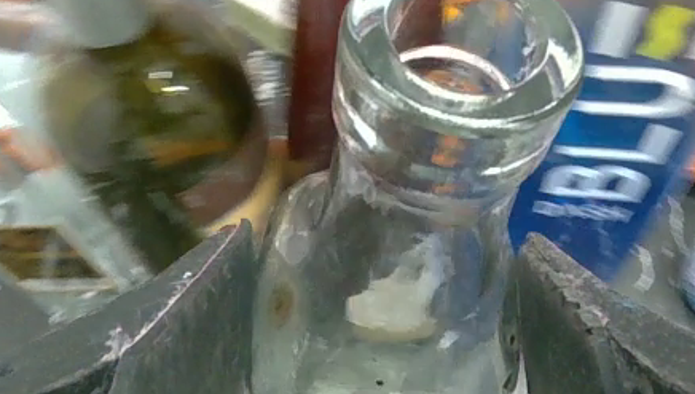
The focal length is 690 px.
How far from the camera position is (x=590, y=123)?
0.643ft

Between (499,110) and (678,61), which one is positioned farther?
(678,61)

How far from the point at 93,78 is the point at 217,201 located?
6.2 cm

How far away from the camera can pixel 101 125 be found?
222mm

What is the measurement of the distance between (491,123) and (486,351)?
0.192 feet

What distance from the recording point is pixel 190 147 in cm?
23.3

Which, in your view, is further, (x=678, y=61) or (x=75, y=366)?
(x=678, y=61)

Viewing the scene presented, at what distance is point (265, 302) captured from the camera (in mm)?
137

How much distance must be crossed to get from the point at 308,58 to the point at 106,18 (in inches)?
2.34

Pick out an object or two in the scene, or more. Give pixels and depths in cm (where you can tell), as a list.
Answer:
- clear glass bottle (458,75)
- blue carton (624,139): 20.1 cm

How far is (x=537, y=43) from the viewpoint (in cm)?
9.1

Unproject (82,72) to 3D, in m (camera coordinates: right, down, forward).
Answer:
(-0.081, -0.038, 0.214)

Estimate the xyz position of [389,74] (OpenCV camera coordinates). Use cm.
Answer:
(0.5, -1.5, 8.5)

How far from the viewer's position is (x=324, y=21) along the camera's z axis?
0.20m

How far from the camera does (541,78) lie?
3.46 inches

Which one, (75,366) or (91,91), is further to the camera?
(91,91)

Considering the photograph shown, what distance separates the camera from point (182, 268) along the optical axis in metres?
0.12
